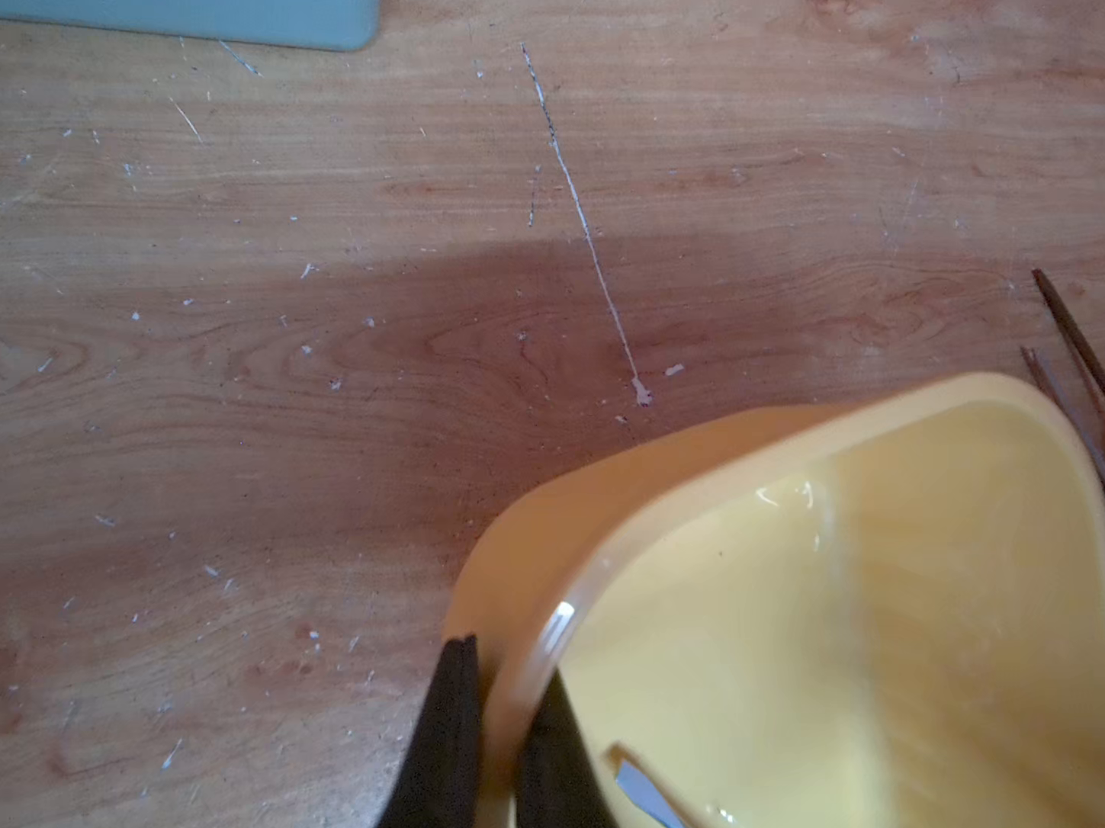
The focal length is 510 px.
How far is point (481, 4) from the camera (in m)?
0.255
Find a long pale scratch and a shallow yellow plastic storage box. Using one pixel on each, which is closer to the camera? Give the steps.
Long pale scratch: at (644, 394), depth ~ 22.4 cm
Shallow yellow plastic storage box: at (816, 594), depth ~ 17.5 cm
Comparison: 17.5 < 22.4
Closer: shallow yellow plastic storage box
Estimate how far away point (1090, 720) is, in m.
0.137
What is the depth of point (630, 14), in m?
0.272
